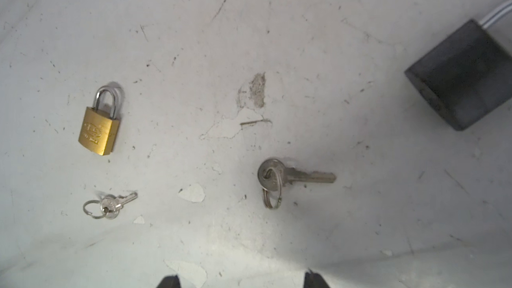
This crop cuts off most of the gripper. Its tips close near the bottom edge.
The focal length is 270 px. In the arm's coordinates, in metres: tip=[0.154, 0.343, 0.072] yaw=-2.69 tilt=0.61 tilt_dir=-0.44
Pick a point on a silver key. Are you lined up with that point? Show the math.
Silver key: at (295, 176)
Where the gripper would land if it went straight down: (277, 234)
Error right in the picture ≈ 0.010 m
Error up in the picture ≈ 0.030 m
Picture right, in the arm's axes = (cos(yaw), sin(yaw)) = (cos(-2.69), sin(-2.69)) = (-0.900, -0.436)
Picture up, in the arm's axes = (-sin(yaw), cos(yaw)) = (0.436, -0.900)
Move = error right * picture right + error up * picture up = 0.010 * (-0.900, -0.436) + 0.030 * (0.436, -0.900) = (0.004, -0.031) m
Goal = tip + move = (0.154, 0.343) + (0.004, -0.031) = (0.158, 0.312) m
Length of the move = sqrt(0.004^2 + (-0.031)^2) = 0.031 m
Lined up (within 0.02 m)? 0.031 >= 0.02, so no
